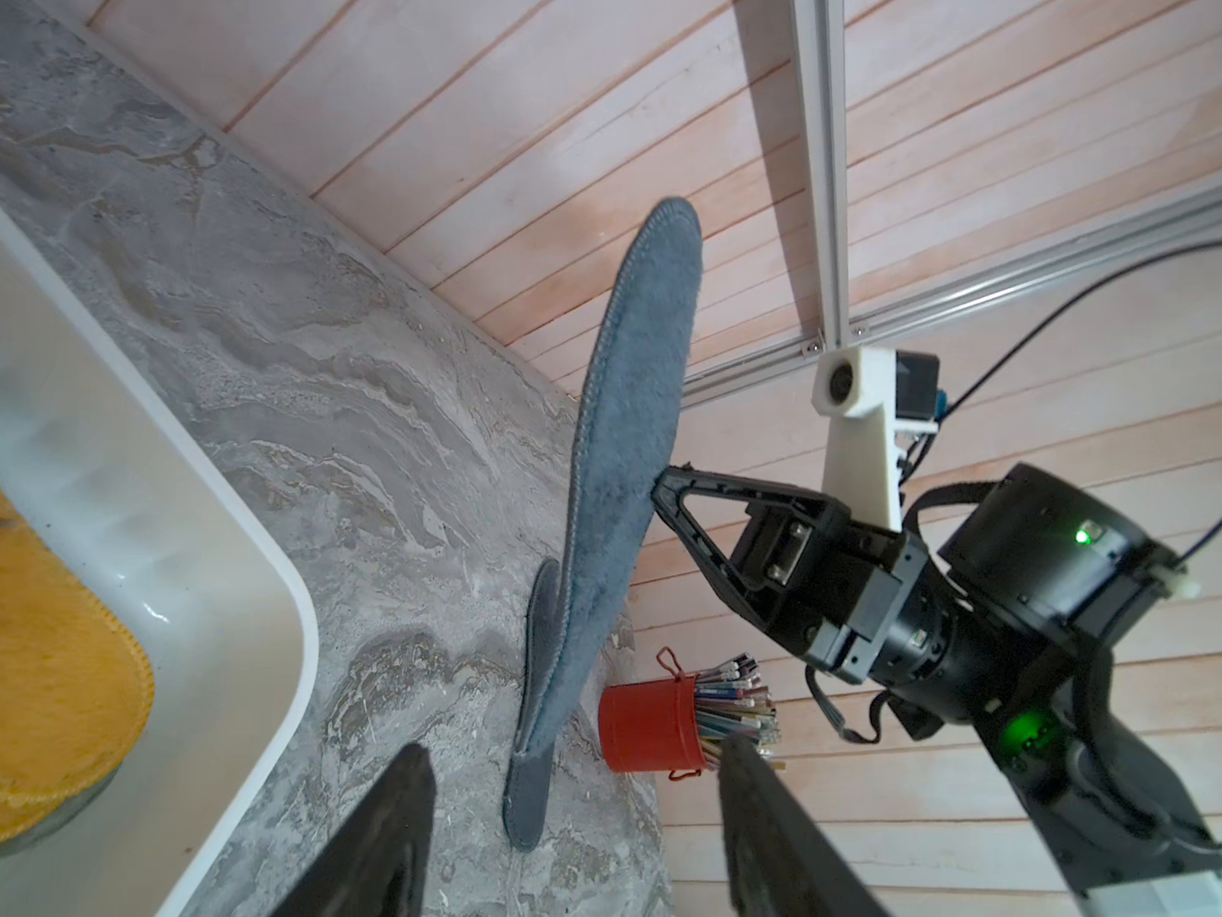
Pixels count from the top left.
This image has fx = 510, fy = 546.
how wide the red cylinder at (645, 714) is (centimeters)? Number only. 10.9
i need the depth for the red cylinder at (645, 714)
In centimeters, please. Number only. 56.5
